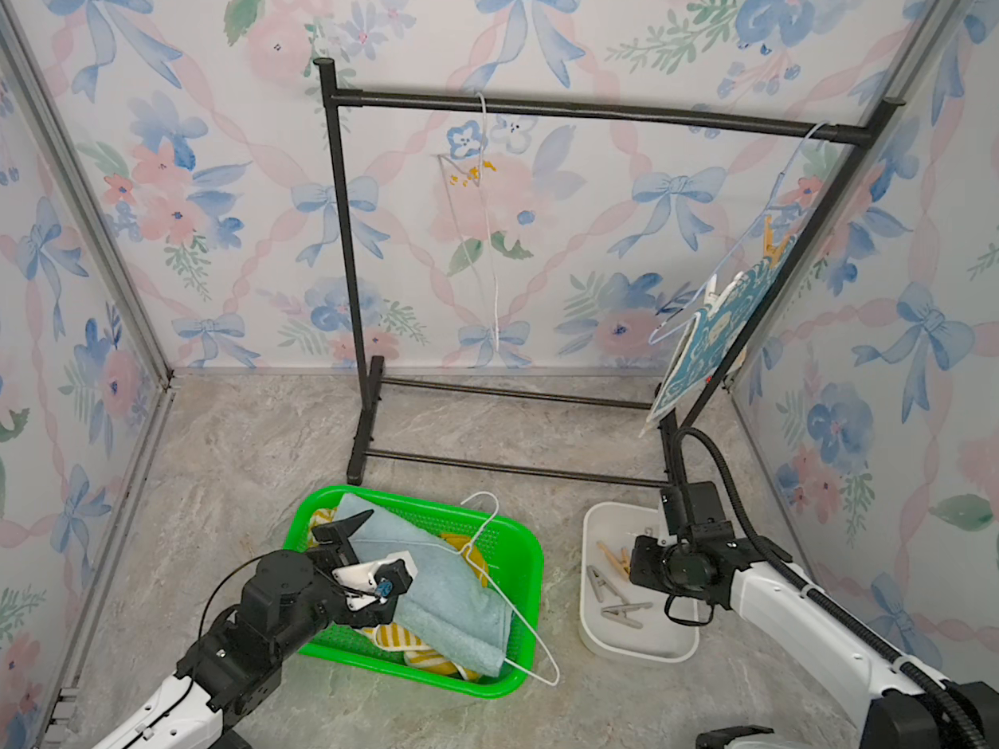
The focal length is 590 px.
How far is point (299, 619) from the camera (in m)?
0.611
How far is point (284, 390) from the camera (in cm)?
120.8
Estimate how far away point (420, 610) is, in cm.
80.5
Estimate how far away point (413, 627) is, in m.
0.812
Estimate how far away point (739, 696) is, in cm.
83.9
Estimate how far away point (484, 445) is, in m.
1.124
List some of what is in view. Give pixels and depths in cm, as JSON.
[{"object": "teal patterned towel", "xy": [710, 333], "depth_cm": 84.0}, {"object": "black clothes rack", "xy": [674, 480], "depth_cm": 105.5}]
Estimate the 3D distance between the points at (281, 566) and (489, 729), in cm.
41.7
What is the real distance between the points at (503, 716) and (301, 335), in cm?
78.6
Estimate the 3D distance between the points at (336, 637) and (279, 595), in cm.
34.7
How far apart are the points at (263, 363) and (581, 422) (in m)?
0.669
